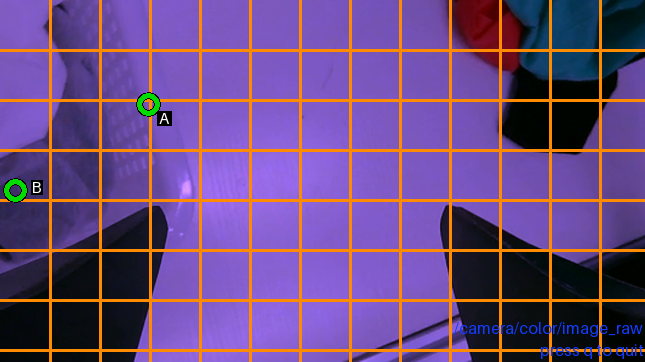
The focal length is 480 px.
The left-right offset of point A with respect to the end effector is 3 inches to the left.
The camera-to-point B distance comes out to 10 inches.
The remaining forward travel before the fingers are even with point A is 4 inches.
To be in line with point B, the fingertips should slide 6 inches to the left.
